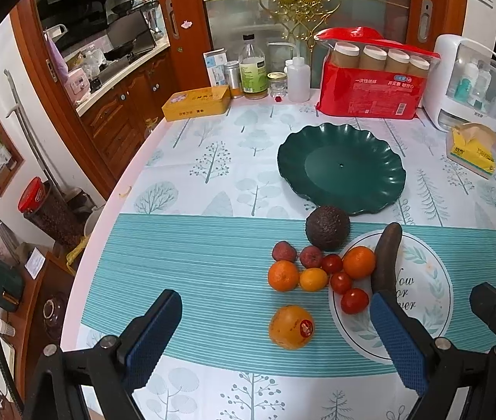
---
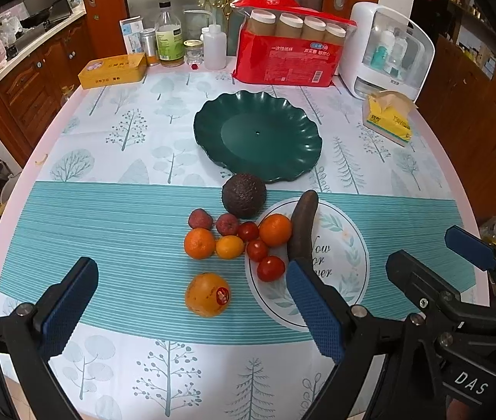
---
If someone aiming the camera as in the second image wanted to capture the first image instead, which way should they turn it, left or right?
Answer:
Left
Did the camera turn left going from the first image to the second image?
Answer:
No
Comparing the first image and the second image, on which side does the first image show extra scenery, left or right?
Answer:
Left
